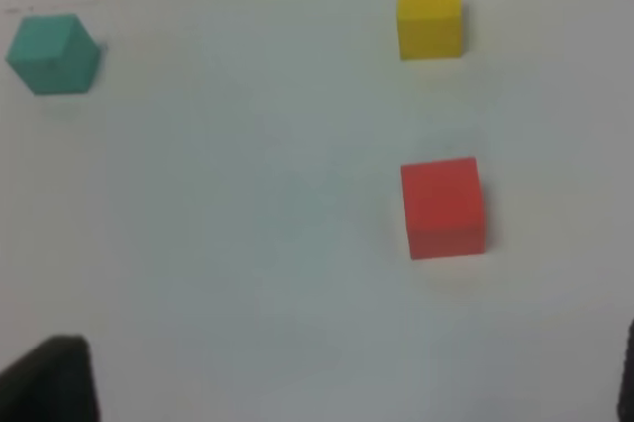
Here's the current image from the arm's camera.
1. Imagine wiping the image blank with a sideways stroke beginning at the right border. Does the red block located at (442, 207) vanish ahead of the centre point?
yes
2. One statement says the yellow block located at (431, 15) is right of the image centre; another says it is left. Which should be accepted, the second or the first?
the first
